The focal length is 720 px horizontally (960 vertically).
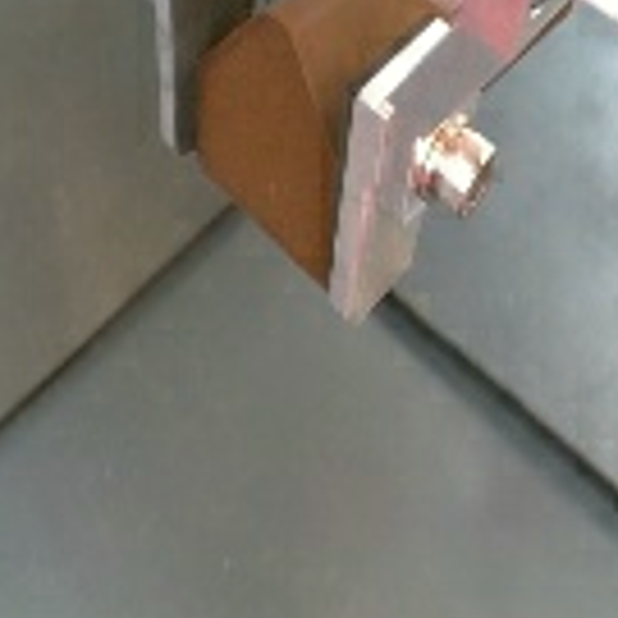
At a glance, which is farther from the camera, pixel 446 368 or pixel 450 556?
pixel 446 368

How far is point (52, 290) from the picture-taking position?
30.8cm

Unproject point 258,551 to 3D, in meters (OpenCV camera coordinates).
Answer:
(-0.021, 0.074, 0.290)

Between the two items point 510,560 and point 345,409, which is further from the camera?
point 345,409

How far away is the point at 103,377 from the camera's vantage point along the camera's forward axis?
0.32 meters

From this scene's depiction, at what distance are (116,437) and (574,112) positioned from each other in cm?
22.8

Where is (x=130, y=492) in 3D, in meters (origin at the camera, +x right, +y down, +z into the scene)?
(-0.075, 0.058, 0.295)

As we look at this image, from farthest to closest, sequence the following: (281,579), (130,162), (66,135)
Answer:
1. (130,162)
2. (66,135)
3. (281,579)

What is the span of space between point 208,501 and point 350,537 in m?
0.06

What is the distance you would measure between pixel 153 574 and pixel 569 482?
0.18 metres

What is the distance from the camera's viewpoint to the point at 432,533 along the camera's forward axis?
306 millimetres

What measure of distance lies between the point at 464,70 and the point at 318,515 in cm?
20.9

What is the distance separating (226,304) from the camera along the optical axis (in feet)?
1.15

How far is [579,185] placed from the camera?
32.9 centimetres

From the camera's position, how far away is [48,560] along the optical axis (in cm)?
27.4

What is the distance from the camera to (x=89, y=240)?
31.9 cm

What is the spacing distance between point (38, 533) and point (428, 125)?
0.23 metres

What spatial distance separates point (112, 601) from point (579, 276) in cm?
22.3

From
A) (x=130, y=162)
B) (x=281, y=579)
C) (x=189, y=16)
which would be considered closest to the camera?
(x=189, y=16)

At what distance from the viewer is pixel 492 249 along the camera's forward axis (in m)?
0.34

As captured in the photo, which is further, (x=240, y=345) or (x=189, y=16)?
(x=240, y=345)

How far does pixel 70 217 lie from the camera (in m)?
0.31

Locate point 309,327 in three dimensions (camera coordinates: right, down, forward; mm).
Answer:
(-1, 7, 350)
